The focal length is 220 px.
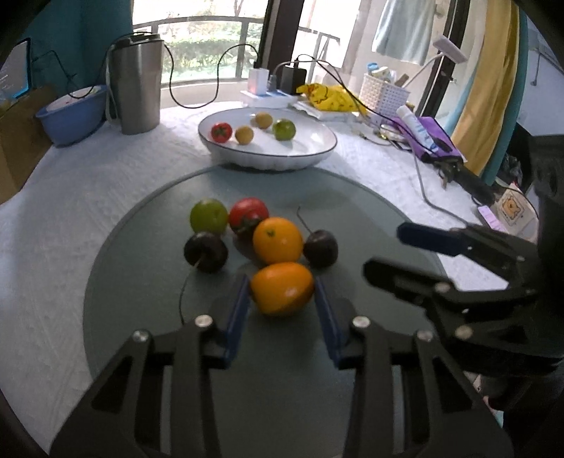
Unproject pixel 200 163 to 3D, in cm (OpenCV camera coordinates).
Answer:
(-9.1, -7.2, 22.6)

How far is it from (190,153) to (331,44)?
2187 millimetres

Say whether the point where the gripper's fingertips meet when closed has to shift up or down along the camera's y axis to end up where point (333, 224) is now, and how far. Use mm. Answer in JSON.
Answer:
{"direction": "up", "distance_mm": 38}

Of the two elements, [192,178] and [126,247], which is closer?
[126,247]

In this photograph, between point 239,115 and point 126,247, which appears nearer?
point 126,247

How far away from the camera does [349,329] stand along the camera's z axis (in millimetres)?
75

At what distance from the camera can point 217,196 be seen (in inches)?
7.51

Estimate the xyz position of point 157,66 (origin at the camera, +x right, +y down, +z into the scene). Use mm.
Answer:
(-181, -238, 213)

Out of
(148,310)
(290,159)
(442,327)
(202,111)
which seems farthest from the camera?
(202,111)

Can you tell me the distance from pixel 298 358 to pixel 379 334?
0.062 meters

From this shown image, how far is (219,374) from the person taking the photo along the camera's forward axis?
0.096 meters

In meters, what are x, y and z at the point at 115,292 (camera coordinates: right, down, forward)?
(-0.113, 0.044, 0.112)

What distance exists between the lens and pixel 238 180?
212 mm

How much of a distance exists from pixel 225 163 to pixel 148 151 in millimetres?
115

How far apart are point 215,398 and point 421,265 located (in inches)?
7.87

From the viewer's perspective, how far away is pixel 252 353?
108mm

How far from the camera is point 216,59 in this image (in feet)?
4.172

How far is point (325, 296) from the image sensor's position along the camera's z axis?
0.323 feet

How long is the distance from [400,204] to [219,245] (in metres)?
0.218

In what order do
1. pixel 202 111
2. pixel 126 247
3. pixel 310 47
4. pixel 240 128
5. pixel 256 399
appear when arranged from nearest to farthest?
1. pixel 256 399
2. pixel 126 247
3. pixel 240 128
4. pixel 202 111
5. pixel 310 47

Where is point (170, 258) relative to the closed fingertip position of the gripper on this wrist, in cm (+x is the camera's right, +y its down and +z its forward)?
(-7.8, -1.3, 0.9)

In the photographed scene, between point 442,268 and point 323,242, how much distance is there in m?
0.146

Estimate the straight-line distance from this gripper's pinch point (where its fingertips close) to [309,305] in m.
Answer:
0.026

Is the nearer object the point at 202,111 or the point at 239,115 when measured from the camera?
the point at 239,115

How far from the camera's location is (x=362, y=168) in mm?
277

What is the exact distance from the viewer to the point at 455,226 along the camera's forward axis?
23.2cm

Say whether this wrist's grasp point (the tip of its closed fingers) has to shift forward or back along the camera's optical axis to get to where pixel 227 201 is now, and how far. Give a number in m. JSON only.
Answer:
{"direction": "forward", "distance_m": 0.059}
